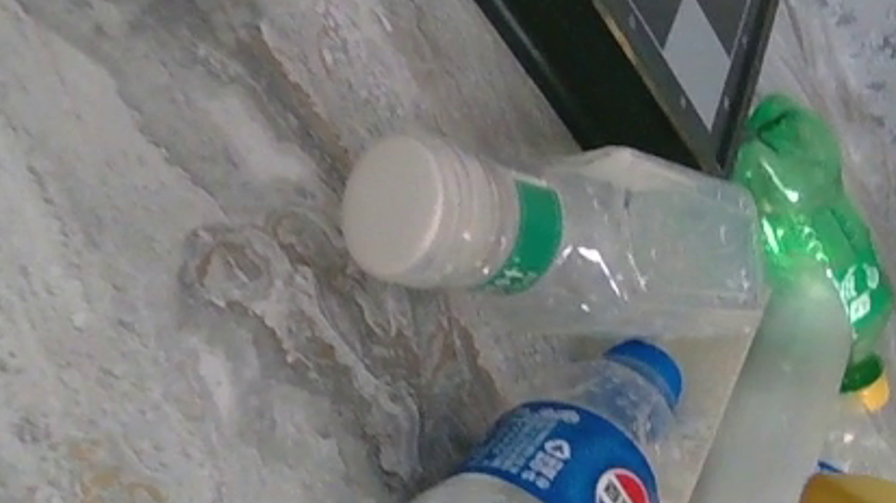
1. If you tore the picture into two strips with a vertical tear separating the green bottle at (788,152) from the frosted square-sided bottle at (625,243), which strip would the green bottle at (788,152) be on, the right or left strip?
right
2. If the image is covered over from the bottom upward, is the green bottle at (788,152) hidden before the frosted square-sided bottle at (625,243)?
no
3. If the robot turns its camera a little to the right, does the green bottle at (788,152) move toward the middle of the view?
yes
